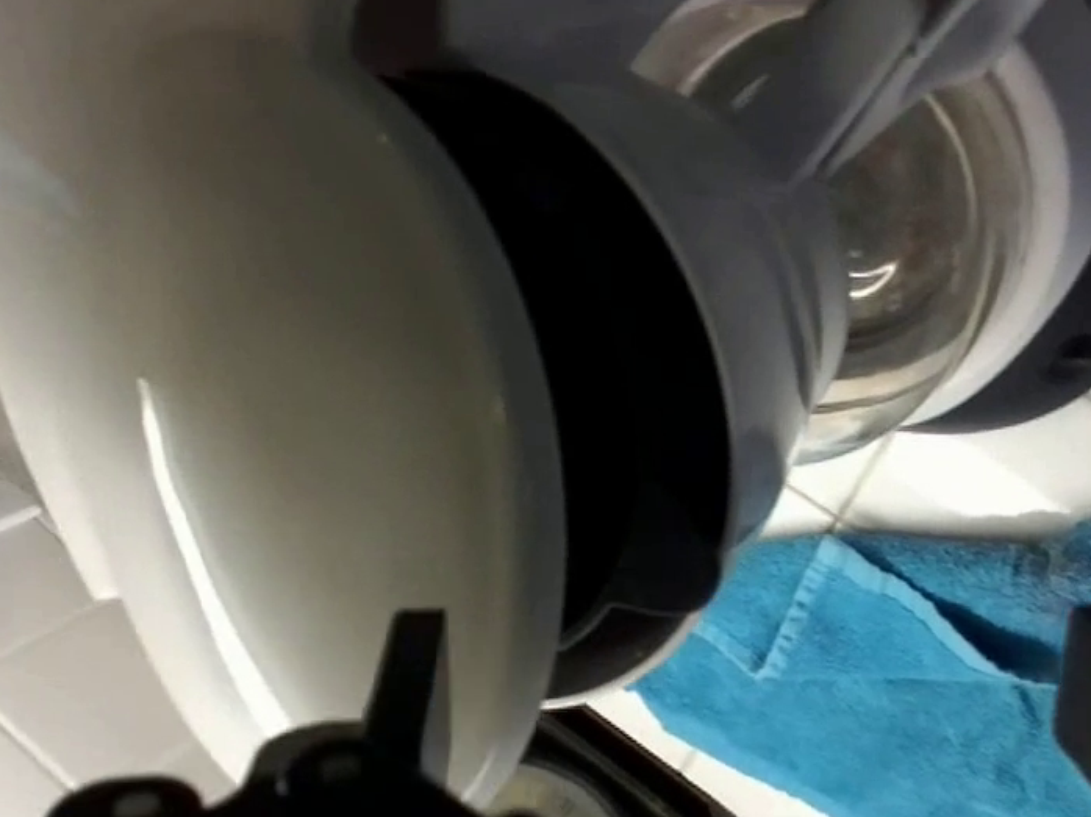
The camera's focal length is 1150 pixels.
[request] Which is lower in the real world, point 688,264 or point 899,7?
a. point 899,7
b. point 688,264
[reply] a. point 899,7
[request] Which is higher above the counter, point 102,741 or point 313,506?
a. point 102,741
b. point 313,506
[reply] b. point 313,506
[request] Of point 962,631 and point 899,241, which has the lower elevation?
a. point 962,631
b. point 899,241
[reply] a. point 962,631
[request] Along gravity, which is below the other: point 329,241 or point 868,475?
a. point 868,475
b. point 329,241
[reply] a. point 868,475
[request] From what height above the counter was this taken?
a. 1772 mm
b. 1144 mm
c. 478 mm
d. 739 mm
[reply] c. 478 mm
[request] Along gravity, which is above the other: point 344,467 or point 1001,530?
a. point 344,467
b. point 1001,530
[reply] a. point 344,467
